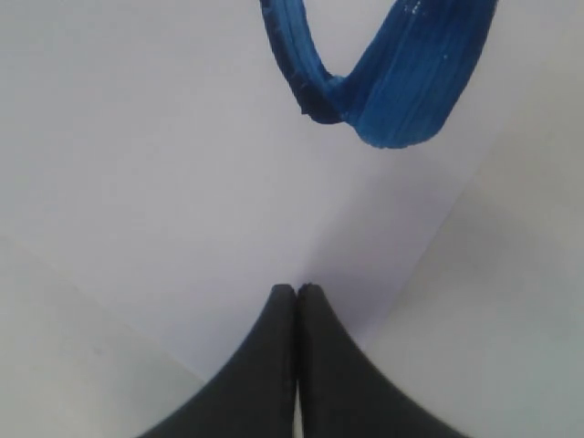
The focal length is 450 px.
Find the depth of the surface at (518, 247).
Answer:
~13.2 cm
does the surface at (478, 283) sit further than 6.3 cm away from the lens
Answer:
yes
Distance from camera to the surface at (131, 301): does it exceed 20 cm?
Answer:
no
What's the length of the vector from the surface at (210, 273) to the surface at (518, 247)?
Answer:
~9.1 cm
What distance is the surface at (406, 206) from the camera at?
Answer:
~13.6 cm
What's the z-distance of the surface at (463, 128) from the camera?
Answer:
~14.1 cm
